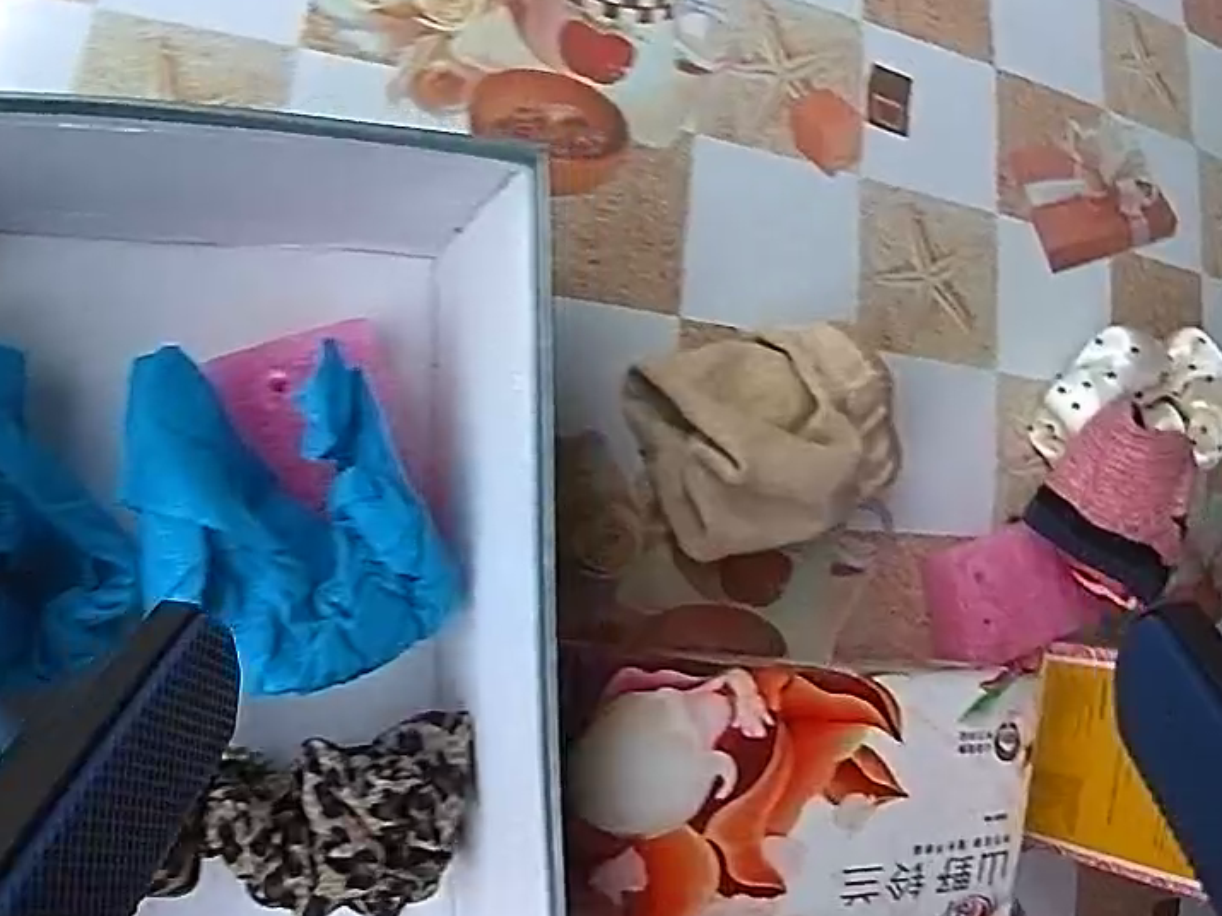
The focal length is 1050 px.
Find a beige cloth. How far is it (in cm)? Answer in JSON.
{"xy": [761, 431], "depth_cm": 28.1}
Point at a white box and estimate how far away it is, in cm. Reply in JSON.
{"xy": [515, 445], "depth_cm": 22.0}
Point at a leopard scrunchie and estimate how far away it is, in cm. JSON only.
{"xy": [344, 805], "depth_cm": 21.0}
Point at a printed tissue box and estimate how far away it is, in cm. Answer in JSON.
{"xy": [802, 838], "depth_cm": 24.7}
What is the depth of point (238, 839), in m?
0.203
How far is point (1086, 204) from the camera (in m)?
0.416
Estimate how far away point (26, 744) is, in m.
0.077
